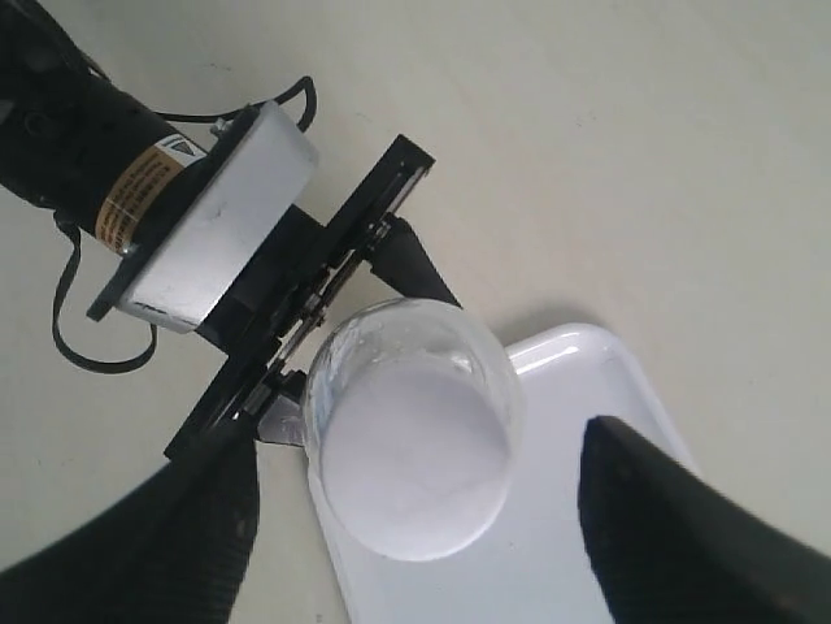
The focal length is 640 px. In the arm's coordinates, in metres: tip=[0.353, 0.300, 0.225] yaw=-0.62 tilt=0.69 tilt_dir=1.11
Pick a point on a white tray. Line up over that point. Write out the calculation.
White tray: pixel (526, 575)
Going straight down, the gripper lands at: (425, 469)
Error right in the image ≈ 0.032 m
Error up in the image ≈ -0.040 m
Image right, in the arm's axes = (cos(yaw), sin(yaw)) = (cos(-0.62), sin(-0.62)) = (0.814, -0.581)
Image up, in the arm's axes = (-sin(yaw), cos(yaw)) = (0.581, 0.814)
Move = error right × image right + error up × image up = 0.032 × (0.814, -0.581) + (-0.040) × (0.581, 0.814) = (0.003, -0.051) m
Target = tip + move = (0.353, 0.300) + (0.003, -0.051) = (0.356, 0.249) m
Length of the move = √(0.003² + (-0.051)²) = 0.051 m
Lined up before moving (within 0.02 m)? 0.051 ≥ 0.02, so no
